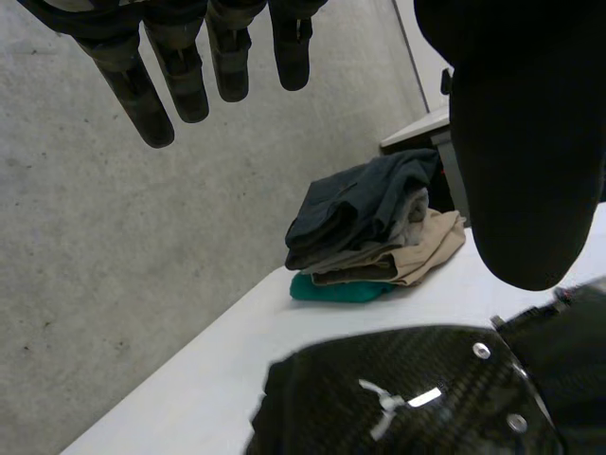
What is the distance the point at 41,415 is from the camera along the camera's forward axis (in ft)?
1.680

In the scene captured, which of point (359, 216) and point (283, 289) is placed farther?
point (283, 289)

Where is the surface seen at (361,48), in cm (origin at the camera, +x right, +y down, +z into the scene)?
(27.9, -88.6, 180.2)

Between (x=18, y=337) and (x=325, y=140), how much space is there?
105.6 centimetres

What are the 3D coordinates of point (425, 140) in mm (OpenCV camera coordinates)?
(547, -405, 1670)

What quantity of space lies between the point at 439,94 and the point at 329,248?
2316 mm

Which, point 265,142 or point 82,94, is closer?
point 82,94

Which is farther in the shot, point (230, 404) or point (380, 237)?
point (380, 237)

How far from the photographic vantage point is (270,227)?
39.10 inches

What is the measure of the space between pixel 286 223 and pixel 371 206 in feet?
1.687

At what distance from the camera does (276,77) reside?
1.150 m

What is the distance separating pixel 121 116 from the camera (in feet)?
2.300

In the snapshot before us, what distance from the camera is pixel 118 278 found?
637 millimetres

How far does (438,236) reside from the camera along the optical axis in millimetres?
587

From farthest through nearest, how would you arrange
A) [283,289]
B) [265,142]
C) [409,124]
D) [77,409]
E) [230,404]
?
[409,124] → [265,142] → [283,289] → [77,409] → [230,404]

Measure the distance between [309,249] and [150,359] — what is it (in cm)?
34.4

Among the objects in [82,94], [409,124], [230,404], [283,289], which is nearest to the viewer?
[230,404]

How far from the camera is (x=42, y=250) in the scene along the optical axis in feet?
1.809

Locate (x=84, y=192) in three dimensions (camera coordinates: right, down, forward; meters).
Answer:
(-0.367, -0.063, 0.618)

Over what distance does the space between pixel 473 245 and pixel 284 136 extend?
684 mm

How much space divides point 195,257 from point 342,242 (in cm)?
34.7

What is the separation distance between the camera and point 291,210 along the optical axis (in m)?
1.083

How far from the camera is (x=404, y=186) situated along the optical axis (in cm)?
58.5
